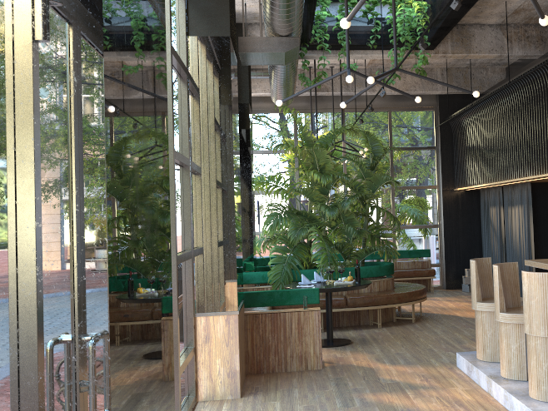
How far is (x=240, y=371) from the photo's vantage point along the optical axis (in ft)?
22.6

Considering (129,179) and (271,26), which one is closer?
(129,179)

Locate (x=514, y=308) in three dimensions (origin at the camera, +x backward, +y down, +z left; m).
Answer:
(-6.36, 0.92, -2.12)

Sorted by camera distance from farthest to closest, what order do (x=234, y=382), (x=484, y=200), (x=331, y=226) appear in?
(x=484, y=200), (x=331, y=226), (x=234, y=382)

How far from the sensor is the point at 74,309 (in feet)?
6.17

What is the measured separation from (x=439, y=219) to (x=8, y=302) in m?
13.7

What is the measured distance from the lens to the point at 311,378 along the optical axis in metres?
7.39

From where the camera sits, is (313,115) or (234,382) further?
(313,115)

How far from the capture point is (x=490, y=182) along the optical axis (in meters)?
12.2

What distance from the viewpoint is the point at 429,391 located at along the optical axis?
256 inches

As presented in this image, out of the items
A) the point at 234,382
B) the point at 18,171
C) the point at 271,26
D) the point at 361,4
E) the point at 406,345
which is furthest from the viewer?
the point at 406,345

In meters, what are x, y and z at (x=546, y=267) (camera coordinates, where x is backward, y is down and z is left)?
(-6.93, 0.61, -2.65)

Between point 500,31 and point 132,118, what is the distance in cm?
974

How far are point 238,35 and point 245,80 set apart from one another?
66 centimetres

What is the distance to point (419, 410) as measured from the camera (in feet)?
19.4

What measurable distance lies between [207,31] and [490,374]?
4.00m

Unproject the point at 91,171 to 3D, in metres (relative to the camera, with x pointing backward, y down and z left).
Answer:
(-1.89, -0.08, 0.43)

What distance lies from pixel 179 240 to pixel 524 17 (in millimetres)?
6747

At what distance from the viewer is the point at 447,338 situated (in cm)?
915

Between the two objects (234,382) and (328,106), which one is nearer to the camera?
(234,382)

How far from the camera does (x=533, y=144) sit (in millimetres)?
9982

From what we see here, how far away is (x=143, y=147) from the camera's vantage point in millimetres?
2395

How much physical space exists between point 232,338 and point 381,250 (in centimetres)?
484
